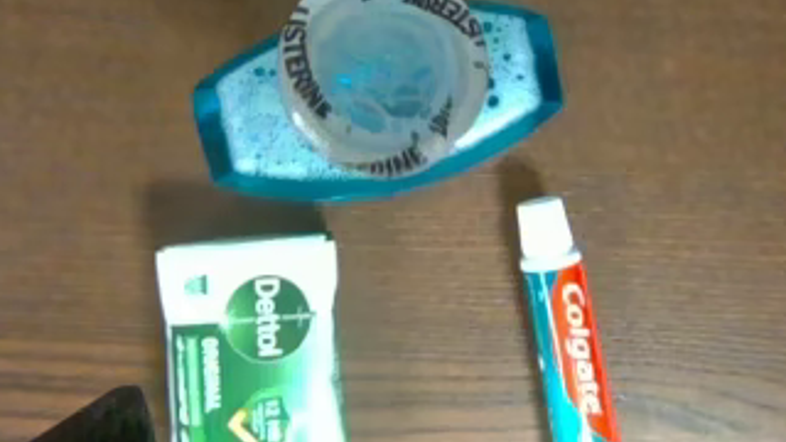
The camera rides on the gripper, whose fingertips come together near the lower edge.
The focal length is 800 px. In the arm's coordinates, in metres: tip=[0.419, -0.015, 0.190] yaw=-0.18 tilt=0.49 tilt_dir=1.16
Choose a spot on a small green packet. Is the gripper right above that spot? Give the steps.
Small green packet: pixel (249, 290)
Spot straight below the gripper: (398, 261)
Error right in the image ≈ -0.050 m
Error up in the image ≈ -0.007 m
Image right, in the arm's axes = (cos(yaw), sin(yaw)) = (cos(-0.18), sin(-0.18)) = (0.984, -0.179)
Image up, in the arm's axes = (-sin(yaw), cos(yaw)) = (0.179, 0.984)
Move = error right · image right + error up · image up = -0.050 · (0.984, -0.179) + (-0.007) · (0.179, 0.984) = (-0.050, 0.002) m
Goal = tip + move = (0.419, -0.015) + (-0.050, 0.002) = (0.369, -0.013) m
Length of the move = √((-0.050)² + 0.002²) = 0.050 m
Lined up (within 0.02 m)? 0.050 ≥ 0.02, so no
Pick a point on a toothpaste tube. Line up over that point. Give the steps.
Toothpaste tube: pixel (585, 440)
Spot straight below the gripper: (398, 261)
Error right in the image ≈ 0.065 m
Error up in the image ≈ -0.062 m
Image right, in the arm's axes = (cos(yaw), sin(yaw)) = (cos(-0.18), sin(-0.18)) = (0.984, -0.179)
Image up, in the arm's axes = (-sin(yaw), cos(yaw)) = (0.179, 0.984)
Move = error right · image right + error up · image up = 0.065 · (0.984, -0.179) + (-0.062) · (0.179, 0.984) = (0.053, -0.073) m
Goal = tip + move = (0.419, -0.015) + (0.053, -0.073) = (0.472, -0.088) m
Length of the move = √(0.053² + (-0.073)²) = 0.090 m
Lined up already (within 0.02 m)? 0.090 ≥ 0.02, so no
